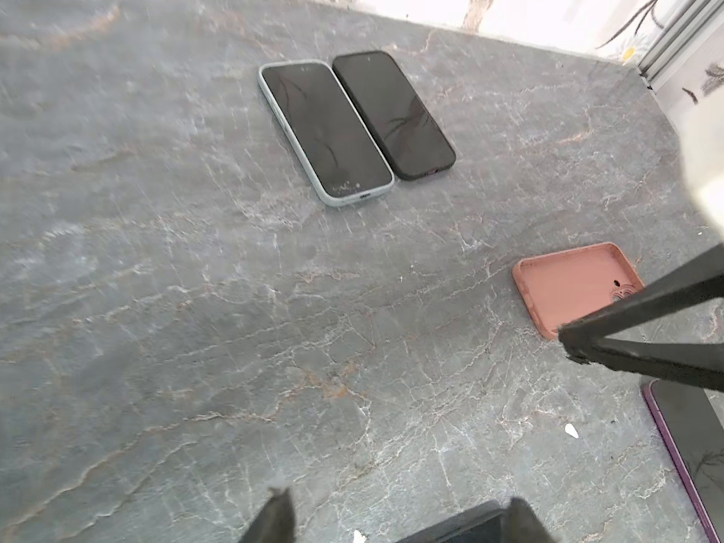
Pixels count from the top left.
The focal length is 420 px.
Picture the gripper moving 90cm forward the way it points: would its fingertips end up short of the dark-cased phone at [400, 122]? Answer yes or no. No.
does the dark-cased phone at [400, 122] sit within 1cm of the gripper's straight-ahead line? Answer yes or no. No.
